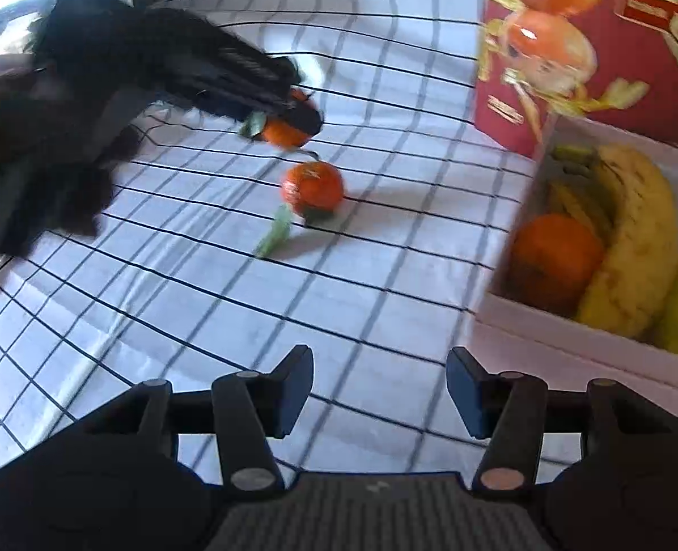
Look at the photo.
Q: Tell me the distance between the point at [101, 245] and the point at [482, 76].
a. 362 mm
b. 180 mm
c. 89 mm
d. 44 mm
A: a
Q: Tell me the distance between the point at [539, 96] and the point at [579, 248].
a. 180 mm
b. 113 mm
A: a
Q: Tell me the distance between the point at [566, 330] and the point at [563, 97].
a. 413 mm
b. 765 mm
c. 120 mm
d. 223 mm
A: d
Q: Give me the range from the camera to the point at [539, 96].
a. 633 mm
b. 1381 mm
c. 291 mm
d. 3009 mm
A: c
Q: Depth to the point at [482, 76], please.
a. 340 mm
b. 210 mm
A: a
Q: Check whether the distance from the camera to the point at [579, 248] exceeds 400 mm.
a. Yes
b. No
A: b
